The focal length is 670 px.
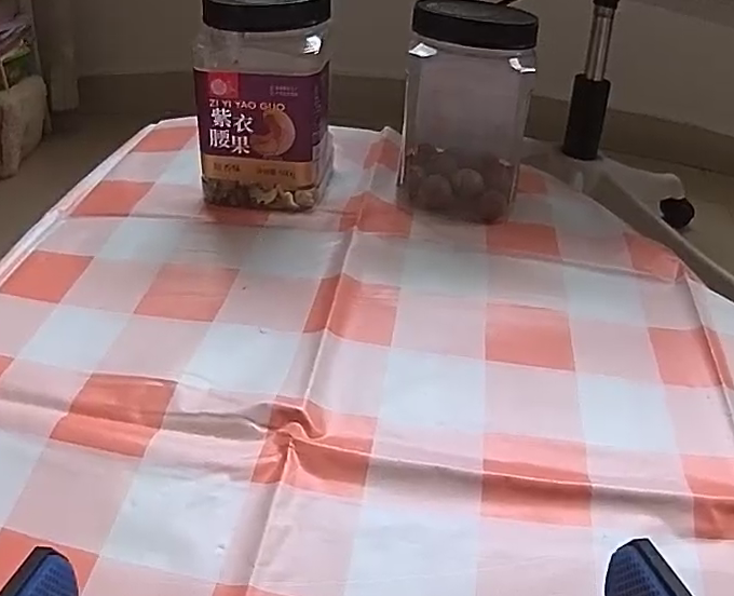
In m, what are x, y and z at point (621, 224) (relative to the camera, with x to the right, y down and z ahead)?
(0.211, -0.065, 0.525)

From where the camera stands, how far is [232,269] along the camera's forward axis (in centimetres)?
44.5

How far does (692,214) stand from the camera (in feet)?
3.553

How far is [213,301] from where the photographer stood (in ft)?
1.360

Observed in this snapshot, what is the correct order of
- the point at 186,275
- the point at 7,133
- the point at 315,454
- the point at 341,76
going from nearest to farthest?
the point at 315,454
the point at 186,275
the point at 7,133
the point at 341,76

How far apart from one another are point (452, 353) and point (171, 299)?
18.1 cm

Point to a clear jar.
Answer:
(470, 108)

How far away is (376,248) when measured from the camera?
1.531ft

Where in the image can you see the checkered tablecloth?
(355, 411)

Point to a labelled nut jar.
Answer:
(264, 92)

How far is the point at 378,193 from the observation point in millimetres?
531

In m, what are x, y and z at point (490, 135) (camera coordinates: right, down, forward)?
(0.091, -0.121, 0.477)

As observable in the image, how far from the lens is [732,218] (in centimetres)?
115.1

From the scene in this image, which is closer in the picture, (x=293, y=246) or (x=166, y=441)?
(x=166, y=441)

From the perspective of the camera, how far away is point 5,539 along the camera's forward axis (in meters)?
0.264

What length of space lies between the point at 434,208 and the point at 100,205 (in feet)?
0.888

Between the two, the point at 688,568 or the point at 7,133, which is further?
the point at 7,133

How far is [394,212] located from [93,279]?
0.228 metres

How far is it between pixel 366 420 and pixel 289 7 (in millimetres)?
278

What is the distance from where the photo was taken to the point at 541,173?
1.969ft
